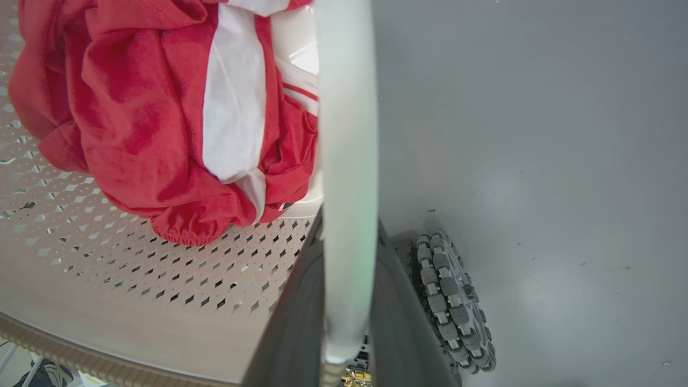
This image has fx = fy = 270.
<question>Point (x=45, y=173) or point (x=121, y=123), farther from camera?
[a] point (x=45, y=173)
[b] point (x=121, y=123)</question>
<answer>[a]</answer>
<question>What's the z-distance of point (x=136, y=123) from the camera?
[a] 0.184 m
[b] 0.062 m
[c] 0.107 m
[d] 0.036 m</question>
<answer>[a]</answer>
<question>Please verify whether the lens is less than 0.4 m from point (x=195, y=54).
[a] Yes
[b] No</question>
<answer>[a]</answer>
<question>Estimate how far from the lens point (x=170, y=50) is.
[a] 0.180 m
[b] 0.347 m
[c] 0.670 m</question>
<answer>[a]</answer>
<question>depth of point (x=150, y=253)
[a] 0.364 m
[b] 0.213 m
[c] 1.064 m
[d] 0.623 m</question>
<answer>[b]</answer>
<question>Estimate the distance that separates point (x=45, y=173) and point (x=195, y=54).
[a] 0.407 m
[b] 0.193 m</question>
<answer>[b]</answer>
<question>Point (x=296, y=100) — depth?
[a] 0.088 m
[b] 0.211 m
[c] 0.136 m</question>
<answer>[b]</answer>
